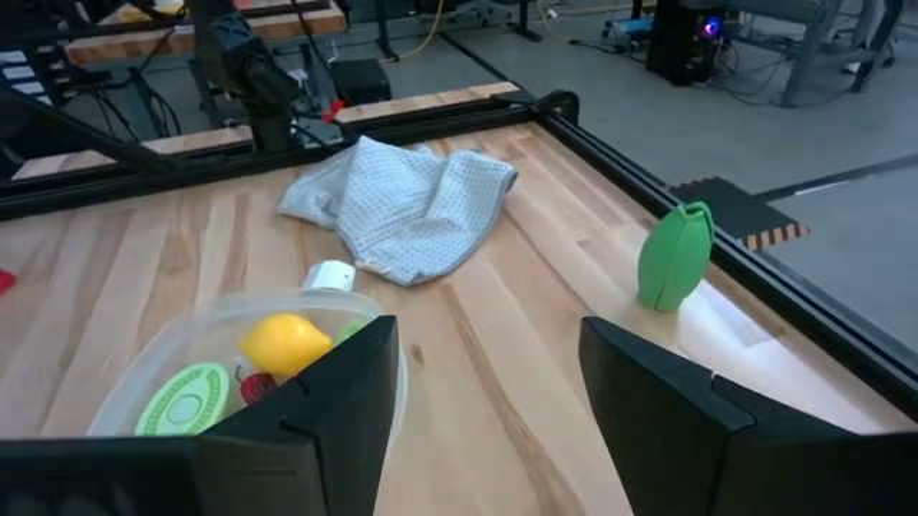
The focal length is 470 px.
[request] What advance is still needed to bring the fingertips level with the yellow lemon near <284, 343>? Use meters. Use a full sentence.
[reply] The fingertips would draw level with the yellow lemon near <284, 343> after a forward move of 0.18 meters.
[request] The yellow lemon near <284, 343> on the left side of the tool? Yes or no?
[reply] Yes
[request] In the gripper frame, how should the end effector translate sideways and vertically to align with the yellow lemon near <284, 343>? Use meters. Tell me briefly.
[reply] You'd move 0.13 meters to the left and 0.11 meters down.
